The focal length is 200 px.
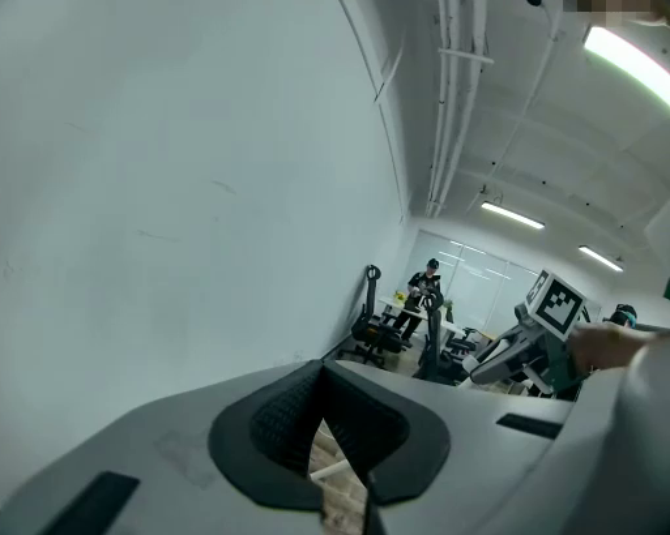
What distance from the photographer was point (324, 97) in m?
0.621

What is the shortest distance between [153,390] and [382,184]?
1.890 m

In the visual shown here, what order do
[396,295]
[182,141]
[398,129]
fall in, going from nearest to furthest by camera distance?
[182,141] → [398,129] → [396,295]

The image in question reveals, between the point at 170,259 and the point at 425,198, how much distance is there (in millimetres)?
4751

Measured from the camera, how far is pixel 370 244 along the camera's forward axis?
192.4 centimetres

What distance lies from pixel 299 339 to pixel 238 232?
90.0cm

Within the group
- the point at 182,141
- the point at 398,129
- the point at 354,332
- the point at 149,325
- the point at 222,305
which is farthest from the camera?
the point at 354,332

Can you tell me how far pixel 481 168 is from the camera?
9.902 ft

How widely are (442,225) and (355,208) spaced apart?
3623 mm

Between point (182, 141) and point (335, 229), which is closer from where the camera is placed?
point (182, 141)

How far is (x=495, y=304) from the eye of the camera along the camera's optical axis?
3.569 m

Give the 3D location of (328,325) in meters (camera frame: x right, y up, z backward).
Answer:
(-0.052, -0.498, -1.647)

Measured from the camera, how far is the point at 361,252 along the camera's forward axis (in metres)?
1.730

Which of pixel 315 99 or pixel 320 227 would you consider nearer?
pixel 315 99

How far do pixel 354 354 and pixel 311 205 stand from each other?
1.891 m

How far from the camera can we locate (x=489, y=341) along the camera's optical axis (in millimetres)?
3160

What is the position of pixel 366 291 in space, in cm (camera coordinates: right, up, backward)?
(40.8, -31.4, -254.5)

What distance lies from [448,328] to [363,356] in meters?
1.086

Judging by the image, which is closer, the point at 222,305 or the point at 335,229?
the point at 222,305

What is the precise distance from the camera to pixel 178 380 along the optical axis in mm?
470

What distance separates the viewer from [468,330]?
3.154 meters

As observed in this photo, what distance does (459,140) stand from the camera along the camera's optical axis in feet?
5.469

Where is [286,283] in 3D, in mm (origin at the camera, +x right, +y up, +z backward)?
(-216, -74, -865)
